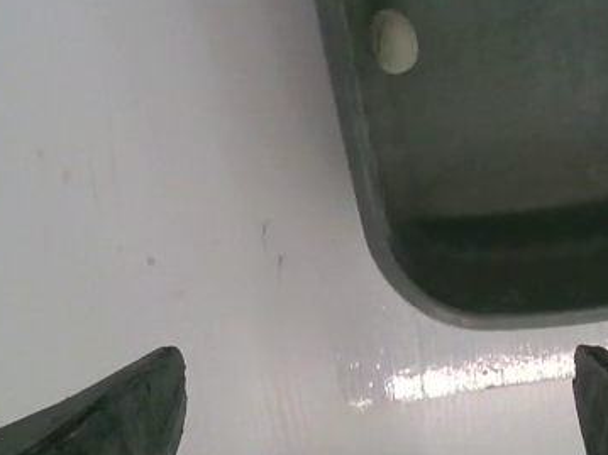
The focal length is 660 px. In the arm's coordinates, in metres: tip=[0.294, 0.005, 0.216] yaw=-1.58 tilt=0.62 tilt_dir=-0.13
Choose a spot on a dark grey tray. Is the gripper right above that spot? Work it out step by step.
Dark grey tray: at (549, 176)
Spot straight below the gripper: (350, 217)
Offset right in the picture: about 0.106 m
Offset up in the picture: about 0.020 m
Picture right, in the arm's axes = (cos(yaw), sin(yaw)) = (cos(-1.58), sin(-1.58)) = (-0.009, -1.000)
Picture up, in the arm's axes = (-sin(yaw), cos(yaw)) = (1.000, -0.009)
Move = offset right * picture right + offset up * picture up = 0.106 * (-0.009, -1.000) + 0.020 * (1.000, -0.009) = (0.019, -0.106) m
Target = tip + move = (0.294, 0.005) + (0.019, -0.106) = (0.313, -0.101) m
Length of the move = sqrt(0.019^2 + (-0.106)^2) = 0.108 m
Lined up (within 0.02 m)? 0.108 >= 0.02, so no
